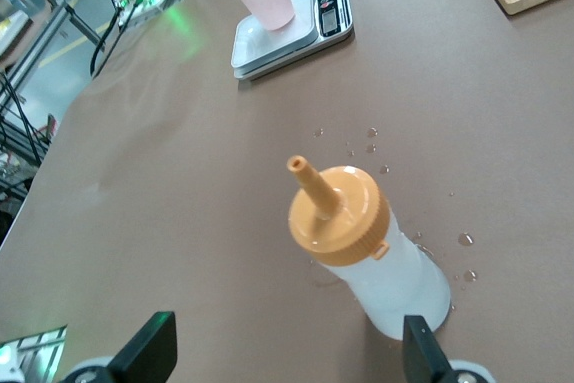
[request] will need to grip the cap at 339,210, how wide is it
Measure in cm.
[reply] 5.4 centimetres
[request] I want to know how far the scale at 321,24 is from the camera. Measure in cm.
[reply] 58.6 centimetres
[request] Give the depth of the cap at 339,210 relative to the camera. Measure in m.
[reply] 0.199 metres
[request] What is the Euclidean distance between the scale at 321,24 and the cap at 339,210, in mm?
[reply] 462 millimetres
